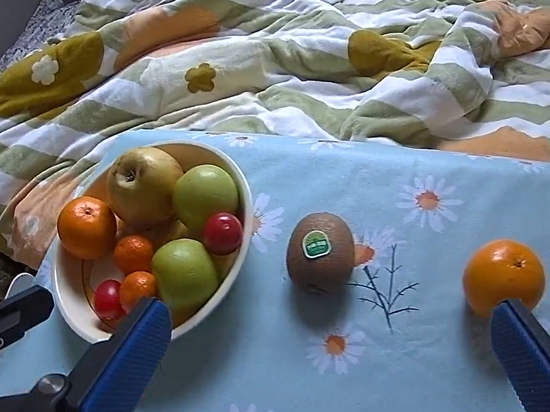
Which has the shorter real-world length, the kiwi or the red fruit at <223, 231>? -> red fruit
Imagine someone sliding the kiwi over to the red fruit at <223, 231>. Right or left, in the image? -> left
